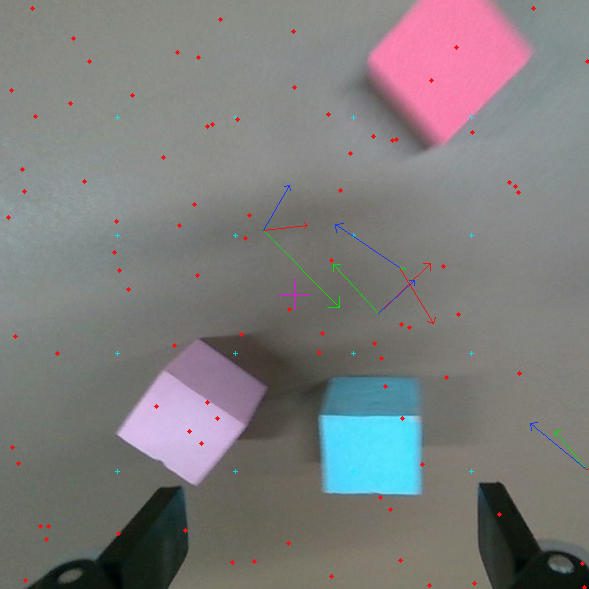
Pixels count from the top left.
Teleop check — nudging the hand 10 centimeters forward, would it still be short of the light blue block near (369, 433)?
yep
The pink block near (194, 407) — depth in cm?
31.1 centimeters
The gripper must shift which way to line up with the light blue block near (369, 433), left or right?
right
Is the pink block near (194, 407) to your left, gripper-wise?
yep
